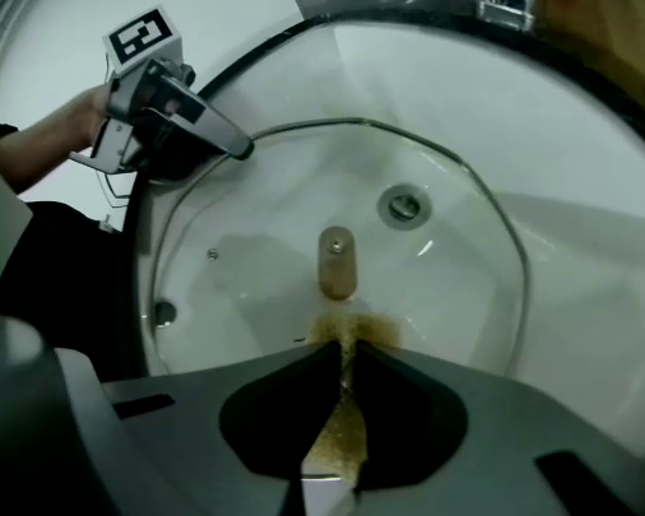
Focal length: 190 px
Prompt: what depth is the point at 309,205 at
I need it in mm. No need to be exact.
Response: 220

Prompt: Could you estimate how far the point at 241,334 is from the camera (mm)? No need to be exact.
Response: 184

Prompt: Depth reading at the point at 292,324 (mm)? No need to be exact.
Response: 181

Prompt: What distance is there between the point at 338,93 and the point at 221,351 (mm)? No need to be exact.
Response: 355

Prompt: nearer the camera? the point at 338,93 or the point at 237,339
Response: point at 237,339

